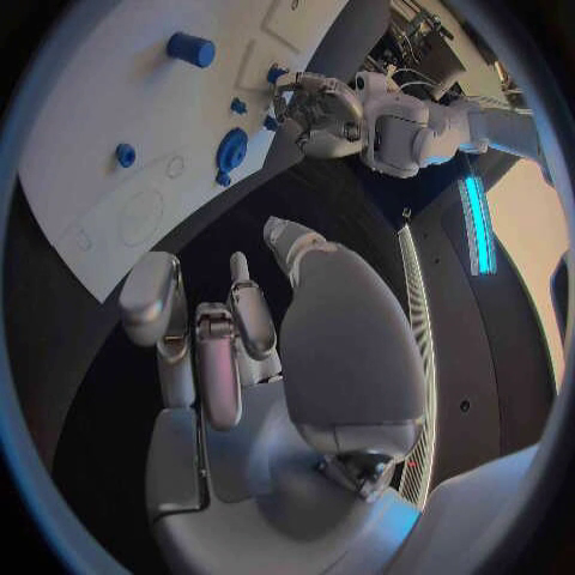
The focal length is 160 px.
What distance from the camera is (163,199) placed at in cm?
16.0

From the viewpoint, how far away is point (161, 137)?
0.338 ft

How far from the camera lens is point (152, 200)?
0.143 metres

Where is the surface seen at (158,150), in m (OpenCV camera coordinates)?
(-0.121, -0.108, 0.110)

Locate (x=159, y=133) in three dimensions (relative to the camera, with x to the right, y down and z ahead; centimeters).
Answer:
(-11.3, -11.5, 9.9)

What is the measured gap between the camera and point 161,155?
117mm

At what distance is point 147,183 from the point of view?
0.123 meters

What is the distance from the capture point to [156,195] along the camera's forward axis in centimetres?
14.5

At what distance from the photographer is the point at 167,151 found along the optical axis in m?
0.121

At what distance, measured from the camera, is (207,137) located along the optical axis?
159 mm

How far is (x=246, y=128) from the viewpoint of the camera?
21.2 cm

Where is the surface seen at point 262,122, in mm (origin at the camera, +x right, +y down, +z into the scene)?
(-34, -239, 236)

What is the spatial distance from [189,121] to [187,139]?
1.9 centimetres
